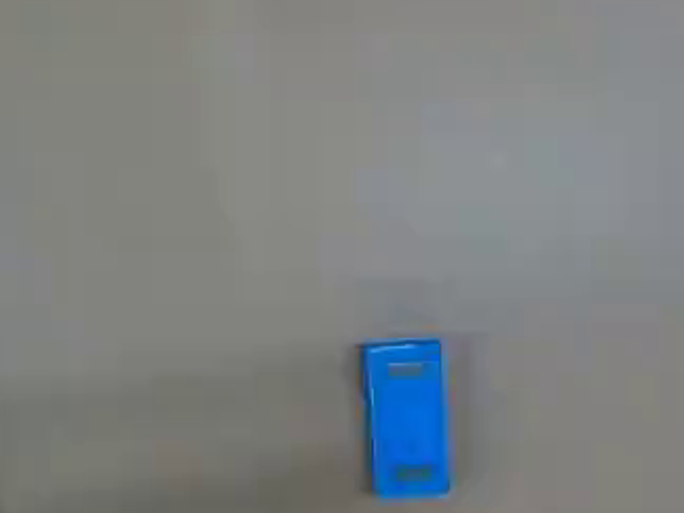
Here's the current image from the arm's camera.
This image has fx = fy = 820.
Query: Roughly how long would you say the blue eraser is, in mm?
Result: Around 110 mm
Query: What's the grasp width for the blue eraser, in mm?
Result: Around 52 mm
